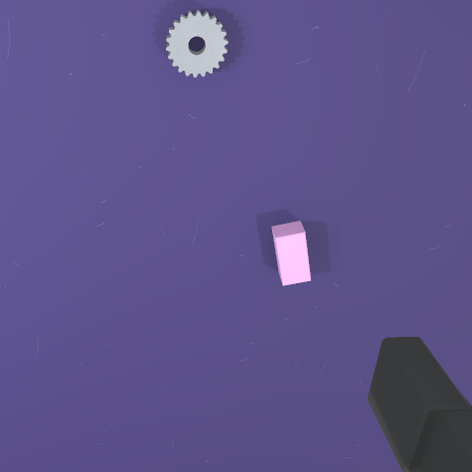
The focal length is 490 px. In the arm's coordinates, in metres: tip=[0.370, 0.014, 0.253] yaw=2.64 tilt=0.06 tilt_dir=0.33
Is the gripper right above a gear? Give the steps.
Gear: pixel (201, 30)
Spot straight below the gripper: (176, 96)
Error right in the image ≈ 0.014 m
Error up in the image ≈ 0.039 m
Image right, in the arm's axes = (cos(yaw), sin(yaw)) = (cos(2.64), sin(2.64)) = (-0.877, 0.481)
Image up, in the arm's axes = (-sin(yaw), cos(yaw)) = (-0.481, -0.877)
Move = error right · image right + error up · image up = 0.014 · (-0.877, 0.481) + 0.039 · (-0.481, -0.877) = (-0.031, -0.027) m
Target = tip + move = (0.370, 0.014) + (-0.031, -0.027) = (0.339, -0.013) m
Length of the move = √((-0.031)² + (-0.027)²) = 0.041 m
Lined up (within 0.02 m)? 0.041 ≥ 0.02, so no
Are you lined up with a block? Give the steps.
Block: pixel (291, 252)
Spot straight below the gripper: (176, 96)
Error right in the image ≈ 0.079 m
Error up in the image ≈ -0.100 m
Image right, in the arm's axes = (cos(yaw), sin(yaw)) = (cos(2.64), sin(2.64)) = (-0.877, 0.481)
Image up, in the arm's axes = (-sin(yaw), cos(yaw)) = (-0.481, -0.877)
Move = error right · image right + error up · image up = 0.079 · (-0.877, 0.481) + (-0.100) · (-0.481, -0.877) = (-0.021, 0.126) m
Target = tip + move = (0.370, 0.014) + (-0.021, 0.126) = (0.349, 0.140) m
Length of the move = √((-0.021)² + 0.126²) = 0.128 m
Lined up (within 0.02 m)? 0.128 ≥ 0.02, so no
